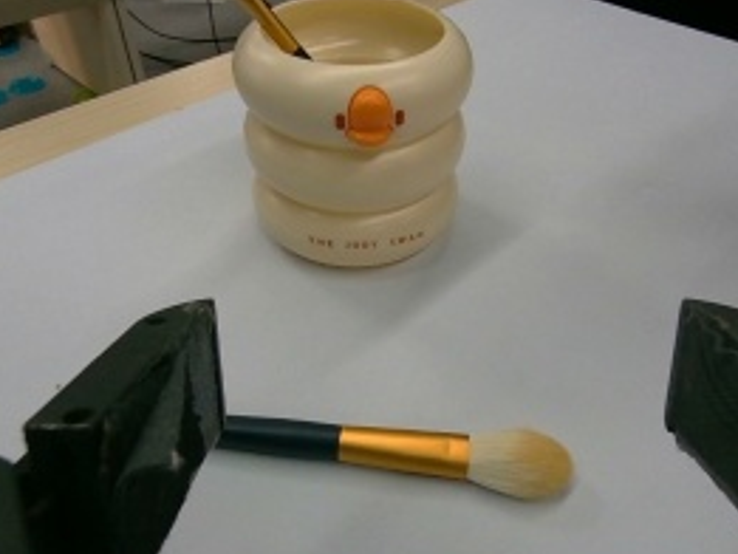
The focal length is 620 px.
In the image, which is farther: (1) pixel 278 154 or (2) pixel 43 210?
(2) pixel 43 210

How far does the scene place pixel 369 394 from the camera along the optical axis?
24.6 centimetres

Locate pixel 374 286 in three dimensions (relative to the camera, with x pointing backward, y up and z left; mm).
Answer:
(-292, -5, -3)

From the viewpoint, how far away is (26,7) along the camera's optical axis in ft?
4.677

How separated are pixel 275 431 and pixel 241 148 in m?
0.214

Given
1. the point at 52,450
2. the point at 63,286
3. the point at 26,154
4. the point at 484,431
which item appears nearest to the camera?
the point at 52,450

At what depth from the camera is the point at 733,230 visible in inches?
12.74

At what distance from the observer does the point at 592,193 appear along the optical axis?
1.143ft

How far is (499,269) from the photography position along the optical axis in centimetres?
30.1

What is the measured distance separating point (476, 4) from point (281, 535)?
1.715 ft

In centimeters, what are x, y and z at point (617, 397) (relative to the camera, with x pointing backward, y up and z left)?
(-24.3, -4.9, -10.1)

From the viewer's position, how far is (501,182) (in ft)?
1.169

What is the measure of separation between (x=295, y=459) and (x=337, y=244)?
10.1 centimetres

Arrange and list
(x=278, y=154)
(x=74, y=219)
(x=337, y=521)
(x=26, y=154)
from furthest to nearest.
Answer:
(x=26, y=154), (x=74, y=219), (x=278, y=154), (x=337, y=521)

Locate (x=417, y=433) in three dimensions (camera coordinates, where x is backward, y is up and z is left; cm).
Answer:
(-21.9, -5.6, -1.7)

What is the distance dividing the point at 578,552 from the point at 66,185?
0.318 m

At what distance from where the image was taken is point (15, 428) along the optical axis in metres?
0.234

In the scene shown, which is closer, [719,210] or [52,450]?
[52,450]

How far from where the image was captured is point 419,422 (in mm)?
235

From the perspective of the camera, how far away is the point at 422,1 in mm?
628

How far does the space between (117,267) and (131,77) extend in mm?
1540

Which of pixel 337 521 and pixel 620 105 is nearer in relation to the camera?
pixel 337 521
